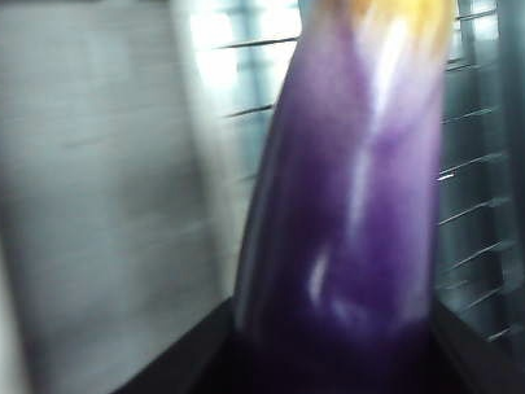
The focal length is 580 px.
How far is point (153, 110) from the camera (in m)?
0.26
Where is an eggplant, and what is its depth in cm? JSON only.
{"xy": [333, 289], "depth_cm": 8.4}
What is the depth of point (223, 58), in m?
0.27
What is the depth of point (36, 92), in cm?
22.8
